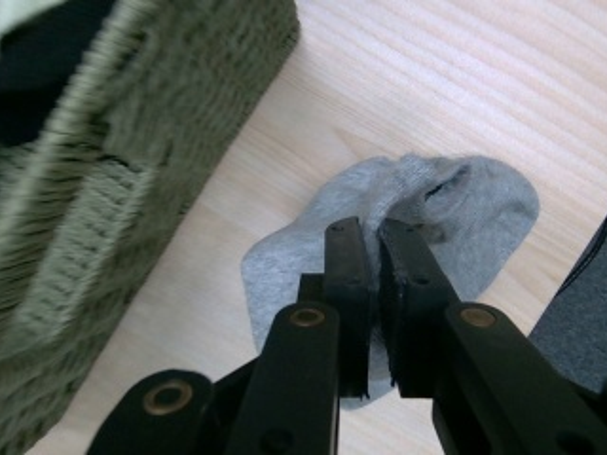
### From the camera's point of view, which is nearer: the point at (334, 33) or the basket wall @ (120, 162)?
the basket wall @ (120, 162)

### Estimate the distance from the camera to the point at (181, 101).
14 cm

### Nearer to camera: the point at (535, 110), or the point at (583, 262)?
the point at (535, 110)

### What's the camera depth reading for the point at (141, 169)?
15 cm

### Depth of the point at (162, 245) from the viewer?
22 cm

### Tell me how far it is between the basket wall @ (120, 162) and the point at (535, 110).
19 cm

